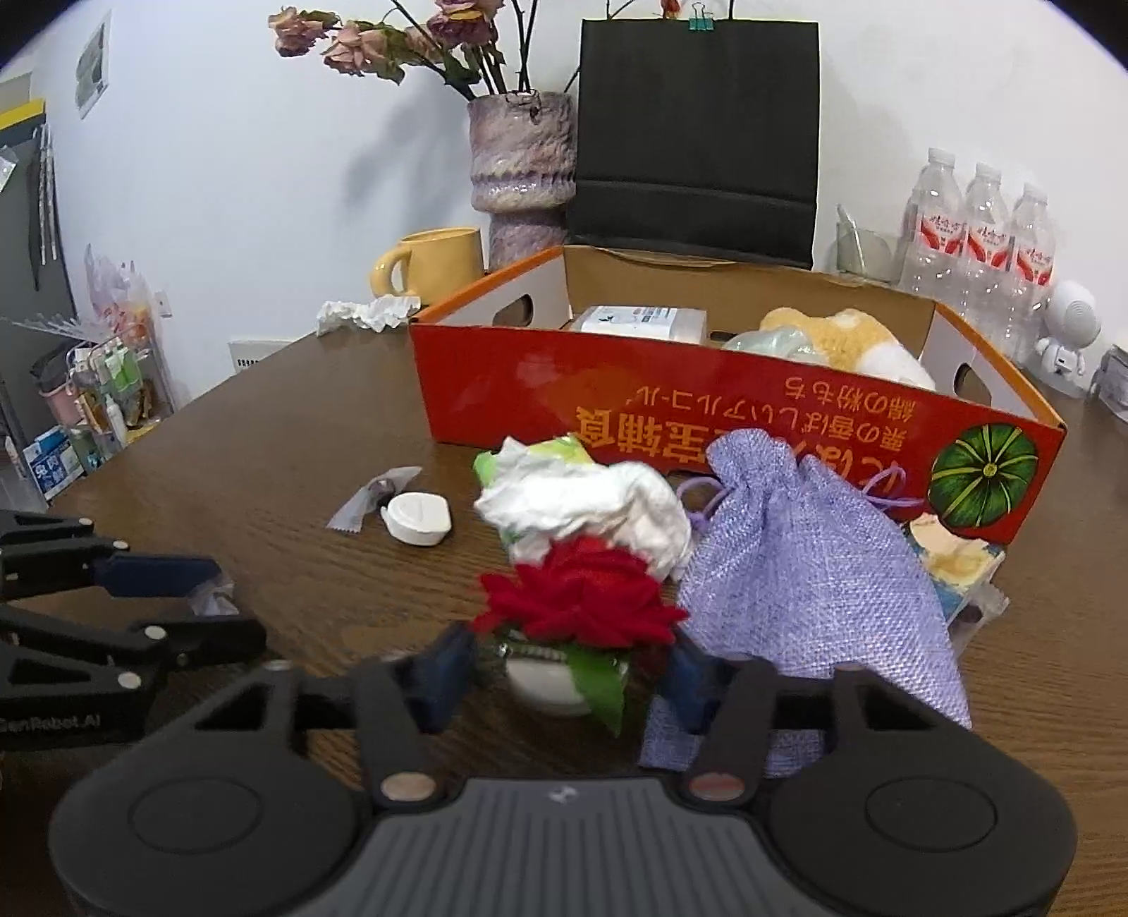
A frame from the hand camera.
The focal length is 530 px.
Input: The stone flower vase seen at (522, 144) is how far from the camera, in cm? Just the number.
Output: 48
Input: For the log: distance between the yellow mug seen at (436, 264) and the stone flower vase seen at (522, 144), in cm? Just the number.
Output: 17
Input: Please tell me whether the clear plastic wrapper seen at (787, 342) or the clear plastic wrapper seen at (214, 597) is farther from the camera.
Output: clear plastic wrapper seen at (787, 342)
